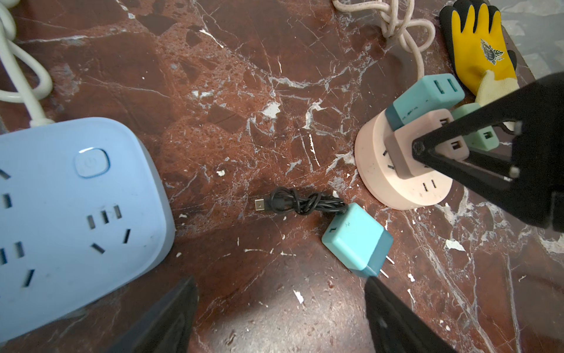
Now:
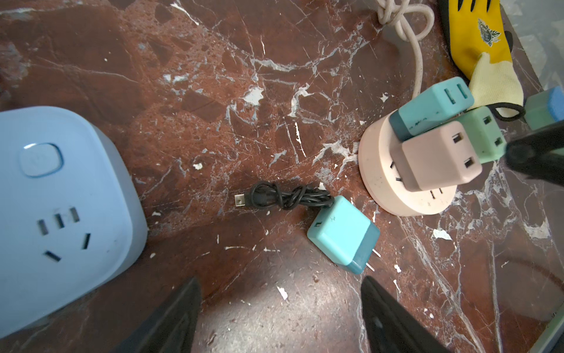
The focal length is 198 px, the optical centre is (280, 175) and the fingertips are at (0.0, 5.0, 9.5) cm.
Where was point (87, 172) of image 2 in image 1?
[129, 174]
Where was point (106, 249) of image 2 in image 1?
[143, 244]
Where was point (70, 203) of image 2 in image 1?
[114, 201]
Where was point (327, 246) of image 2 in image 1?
[341, 251]
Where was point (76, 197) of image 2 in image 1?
[119, 196]
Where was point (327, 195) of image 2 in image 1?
[341, 202]
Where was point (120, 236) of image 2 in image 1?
[156, 232]
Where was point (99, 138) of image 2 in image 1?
[139, 144]
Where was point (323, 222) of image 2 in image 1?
[338, 228]
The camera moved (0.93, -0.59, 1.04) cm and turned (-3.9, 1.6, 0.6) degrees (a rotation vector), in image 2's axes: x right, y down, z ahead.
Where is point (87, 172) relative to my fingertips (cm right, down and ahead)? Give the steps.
Same point in image 1: (129, 174)
Lens distortion: small
With the camera's turn undone = (129, 174) rotated by (3.9, -1.6, -0.6) degrees = (120, 162)
Shift in x = 120 - 87 = 33 px
Pixels from centre = 120 - 280 = -160 px
Depth = (focal length × move right - pixels from centre × move ahead) / shift = (198 × 0.93 - (-160) × 1.04) / 33 = (184.14 - (-166.4)) / 33 = 350.54 / 33 = 10.6 cm
Right of the camera = (x - centre x) × depth / focal length = (87 - 280) × 10.6 / 198 = -10.3 cm
Down from the camera = (y - centre y) × depth / focal length = (172 - 175) × 10.6 / 198 = -0.2 cm
Offset = (right, down, depth) - fingertips = (-10.3, -0.2, 10.6) - (0.0, 5.0, 9.5) = (-10.3, -5.2, 1.1) cm
Between the fingers? no
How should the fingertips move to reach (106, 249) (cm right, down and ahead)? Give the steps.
Same point in image 1: (143, 244)
Lens distortion: small
With the camera's turn undone = (143, 244) rotated by (3.9, -1.6, -0.6) degrees = (138, 232)
Shift in x = 138 - 106 = 32 px
Pixels from centre = 138 - 280 = -142 px
Depth = (focal length × move right - pixels from centre × move ahead) / shift = (198 × 0.93 - (-142) × 1.04) / 32 = (184.14 - (-147.68)) / 32 = 331.82 / 32 = 10.4 cm
Right of the camera ≈ -9.2 cm
Down from the camera ≈ 3.6 cm
Offset = (right, down, depth) - fingertips = (-9.2, 3.6, 10.4) - (0.0, 5.0, 9.5) = (-9.2, -1.4, 0.9) cm
Between the fingers? no
